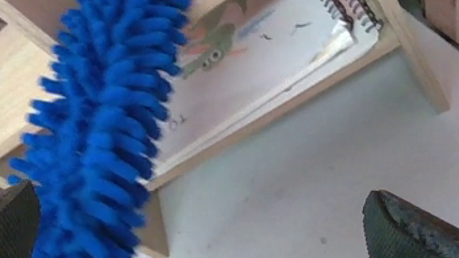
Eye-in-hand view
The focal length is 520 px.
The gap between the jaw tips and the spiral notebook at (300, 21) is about 12.0 inches.
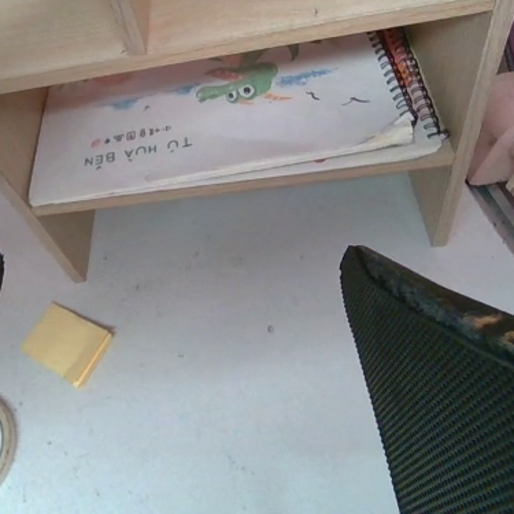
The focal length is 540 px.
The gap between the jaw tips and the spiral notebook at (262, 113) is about 10.7 inches.
